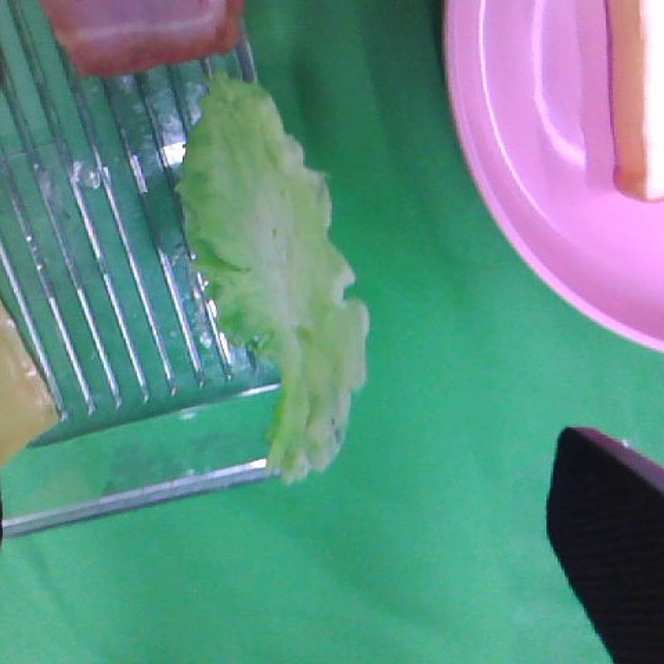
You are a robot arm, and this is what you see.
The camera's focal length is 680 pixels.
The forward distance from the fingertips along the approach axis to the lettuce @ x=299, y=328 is 5.2 centimeters.
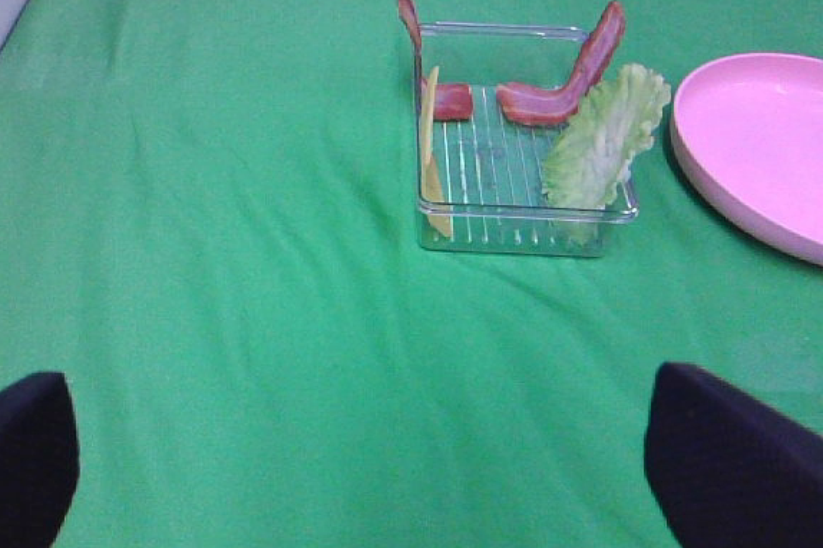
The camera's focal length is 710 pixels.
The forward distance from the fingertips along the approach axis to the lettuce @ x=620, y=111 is 34.6 centimeters.
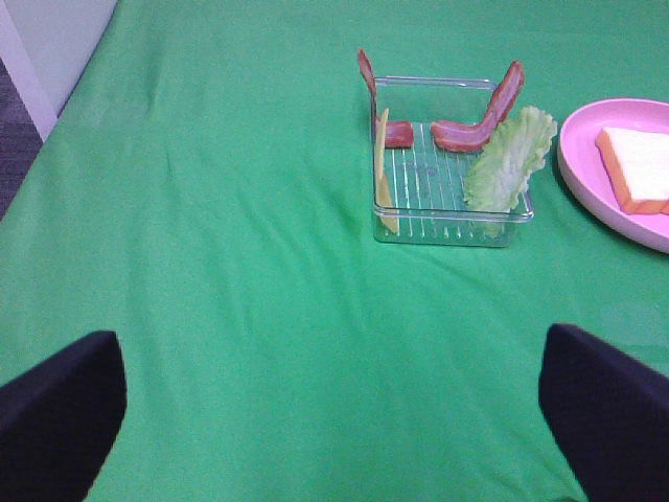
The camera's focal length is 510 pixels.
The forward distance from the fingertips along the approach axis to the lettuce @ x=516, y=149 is 34.8 centimeters.
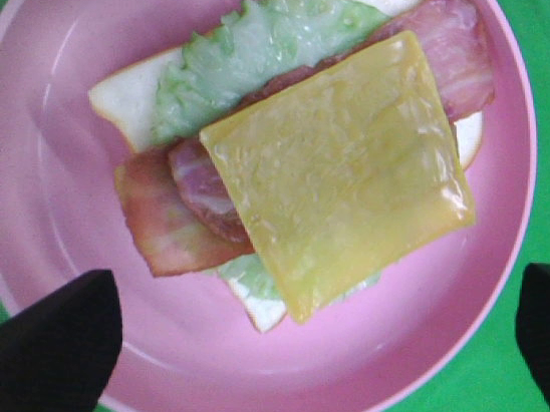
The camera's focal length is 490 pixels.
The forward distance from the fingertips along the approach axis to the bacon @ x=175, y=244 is 4.5 centimeters.
